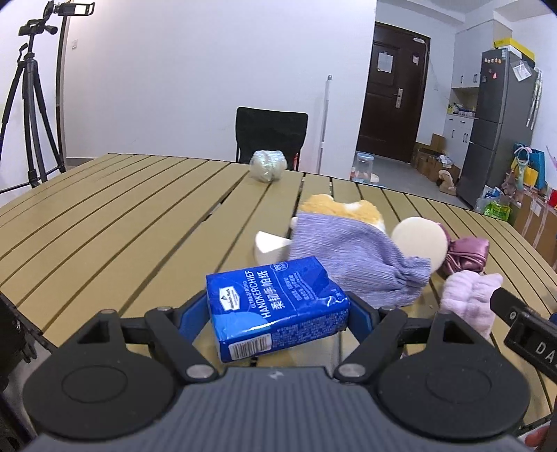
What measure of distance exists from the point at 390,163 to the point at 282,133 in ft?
9.285

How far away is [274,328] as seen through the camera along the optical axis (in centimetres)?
11.6

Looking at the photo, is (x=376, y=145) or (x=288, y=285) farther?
(x=376, y=145)

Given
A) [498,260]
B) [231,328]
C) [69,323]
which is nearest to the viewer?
[231,328]

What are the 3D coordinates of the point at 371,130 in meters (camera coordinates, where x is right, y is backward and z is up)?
(1.446, -3.590, 1.555)

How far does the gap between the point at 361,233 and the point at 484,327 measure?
14.3 centimetres

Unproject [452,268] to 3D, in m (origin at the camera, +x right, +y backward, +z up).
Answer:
(0.213, -0.263, -0.044)

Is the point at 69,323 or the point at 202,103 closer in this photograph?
the point at 69,323

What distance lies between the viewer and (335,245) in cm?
22.3

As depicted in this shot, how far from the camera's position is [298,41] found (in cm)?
136.3

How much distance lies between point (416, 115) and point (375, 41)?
1.328 meters

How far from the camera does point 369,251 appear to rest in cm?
22.9

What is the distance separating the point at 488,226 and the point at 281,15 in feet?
5.612

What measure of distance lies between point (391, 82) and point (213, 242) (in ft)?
13.391

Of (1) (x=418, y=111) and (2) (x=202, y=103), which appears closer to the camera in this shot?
(2) (x=202, y=103)

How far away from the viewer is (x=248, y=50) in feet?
4.709

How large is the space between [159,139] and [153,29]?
960mm

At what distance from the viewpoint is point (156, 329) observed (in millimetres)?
80

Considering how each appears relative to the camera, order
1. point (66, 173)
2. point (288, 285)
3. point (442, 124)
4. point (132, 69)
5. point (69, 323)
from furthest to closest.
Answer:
point (442, 124) > point (132, 69) > point (66, 173) > point (69, 323) > point (288, 285)

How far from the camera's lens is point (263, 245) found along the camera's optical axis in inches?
10.55

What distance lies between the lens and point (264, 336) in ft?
0.380

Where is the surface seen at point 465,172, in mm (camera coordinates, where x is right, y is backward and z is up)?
(2156, -2351, 680)

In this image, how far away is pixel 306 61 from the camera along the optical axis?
1.423 m
